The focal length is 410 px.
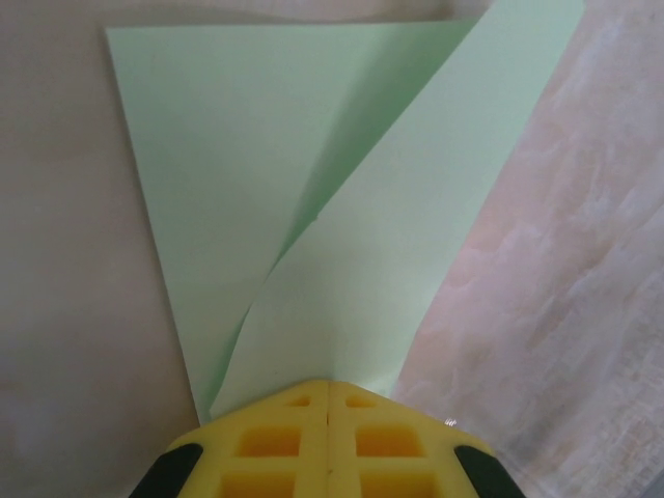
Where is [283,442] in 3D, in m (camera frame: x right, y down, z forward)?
(-0.007, 0.034, 0.072)

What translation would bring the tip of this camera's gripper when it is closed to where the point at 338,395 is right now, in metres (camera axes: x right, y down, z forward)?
(0.002, -0.005, -0.012)

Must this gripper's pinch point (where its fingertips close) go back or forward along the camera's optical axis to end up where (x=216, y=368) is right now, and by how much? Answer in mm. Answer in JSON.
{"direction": "back", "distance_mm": 17}

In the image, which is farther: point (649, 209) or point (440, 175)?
point (649, 209)

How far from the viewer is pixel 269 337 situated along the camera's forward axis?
80 mm

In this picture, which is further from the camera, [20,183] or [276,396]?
[276,396]

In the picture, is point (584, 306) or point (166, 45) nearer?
point (166, 45)

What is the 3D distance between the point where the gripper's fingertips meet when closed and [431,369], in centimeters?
3.6

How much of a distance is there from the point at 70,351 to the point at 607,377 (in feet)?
0.77

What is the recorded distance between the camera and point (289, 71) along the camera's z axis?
6.4 centimetres

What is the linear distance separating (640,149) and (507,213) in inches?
2.75

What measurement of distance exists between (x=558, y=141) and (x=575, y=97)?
0.039 ft

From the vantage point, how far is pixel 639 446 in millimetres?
294

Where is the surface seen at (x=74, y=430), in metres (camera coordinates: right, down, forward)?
(-0.041, 0.029, 0.066)

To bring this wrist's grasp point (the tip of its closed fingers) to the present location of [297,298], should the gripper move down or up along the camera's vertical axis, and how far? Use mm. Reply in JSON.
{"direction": "up", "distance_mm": 25}

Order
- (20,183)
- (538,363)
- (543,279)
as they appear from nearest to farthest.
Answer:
(20,183) < (543,279) < (538,363)

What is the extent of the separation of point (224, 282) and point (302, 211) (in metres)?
0.02

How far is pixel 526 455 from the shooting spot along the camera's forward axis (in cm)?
17.9

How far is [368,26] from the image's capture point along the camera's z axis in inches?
2.71

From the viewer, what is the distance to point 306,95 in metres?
0.07

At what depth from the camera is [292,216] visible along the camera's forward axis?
0.243 ft

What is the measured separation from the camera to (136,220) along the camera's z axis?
0.197ft

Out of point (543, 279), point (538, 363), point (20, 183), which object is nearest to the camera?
point (20, 183)

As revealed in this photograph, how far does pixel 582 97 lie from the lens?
0.358ft

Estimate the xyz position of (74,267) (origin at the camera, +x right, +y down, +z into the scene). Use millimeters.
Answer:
(-36, 2, 58)

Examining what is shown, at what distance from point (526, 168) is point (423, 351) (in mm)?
55

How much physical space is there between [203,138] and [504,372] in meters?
0.13
